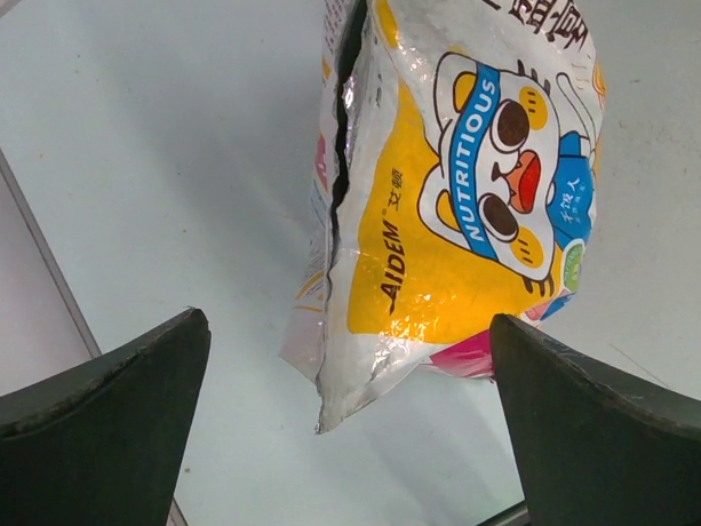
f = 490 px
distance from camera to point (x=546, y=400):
10.6 cm.
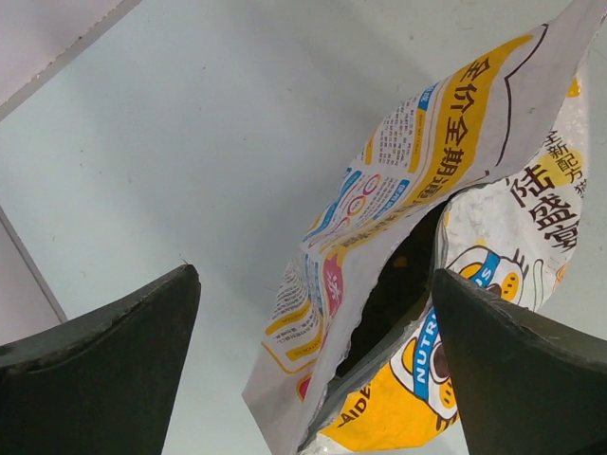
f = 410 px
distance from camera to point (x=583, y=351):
7.2 cm.
